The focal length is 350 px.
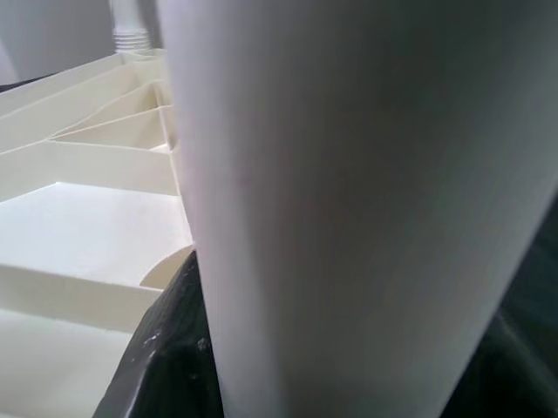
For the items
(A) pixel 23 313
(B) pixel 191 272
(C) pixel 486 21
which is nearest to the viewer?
(C) pixel 486 21

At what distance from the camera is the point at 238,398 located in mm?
60

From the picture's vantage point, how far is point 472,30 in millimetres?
41

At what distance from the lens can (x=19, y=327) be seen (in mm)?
153

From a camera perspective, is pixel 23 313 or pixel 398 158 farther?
pixel 23 313

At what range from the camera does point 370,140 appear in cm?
4.6

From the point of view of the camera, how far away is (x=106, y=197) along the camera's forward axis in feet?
0.82

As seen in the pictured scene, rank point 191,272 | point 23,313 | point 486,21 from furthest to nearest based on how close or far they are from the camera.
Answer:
point 23,313, point 191,272, point 486,21

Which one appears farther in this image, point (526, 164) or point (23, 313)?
point (23, 313)

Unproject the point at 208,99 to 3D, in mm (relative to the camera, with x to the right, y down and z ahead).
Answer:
(-10, -15, 51)

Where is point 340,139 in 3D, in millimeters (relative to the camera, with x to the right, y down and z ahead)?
(8, -9, 47)

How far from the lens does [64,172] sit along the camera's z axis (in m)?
0.26

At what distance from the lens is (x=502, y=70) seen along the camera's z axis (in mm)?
43

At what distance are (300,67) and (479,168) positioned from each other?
0.091 ft

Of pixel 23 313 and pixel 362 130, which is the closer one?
pixel 362 130

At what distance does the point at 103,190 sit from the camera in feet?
0.85

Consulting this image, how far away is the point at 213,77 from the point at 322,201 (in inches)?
0.91

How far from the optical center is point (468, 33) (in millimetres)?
41

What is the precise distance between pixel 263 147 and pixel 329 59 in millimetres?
14

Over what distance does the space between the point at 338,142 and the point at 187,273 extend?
0.04 meters

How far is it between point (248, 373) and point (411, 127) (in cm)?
4.6

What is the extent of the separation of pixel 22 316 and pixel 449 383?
175 millimetres

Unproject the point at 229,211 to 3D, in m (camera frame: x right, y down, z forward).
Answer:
(-0.008, 0.001, 0.055)
